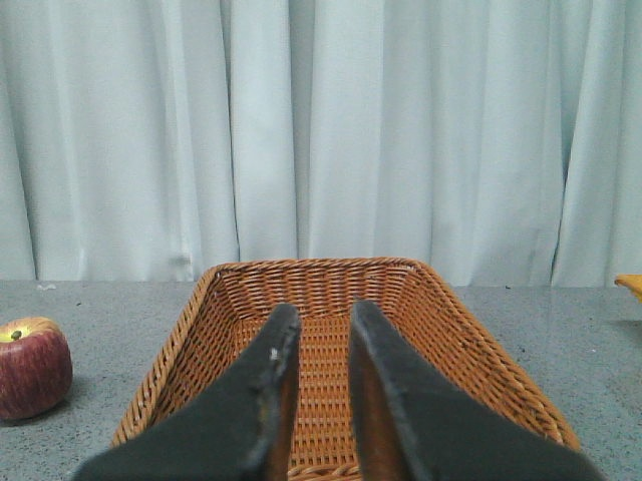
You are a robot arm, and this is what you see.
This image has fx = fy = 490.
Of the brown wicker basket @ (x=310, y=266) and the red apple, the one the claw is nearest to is the red apple.
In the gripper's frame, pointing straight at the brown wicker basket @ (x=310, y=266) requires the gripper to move down.
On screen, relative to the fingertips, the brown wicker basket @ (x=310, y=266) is higher.
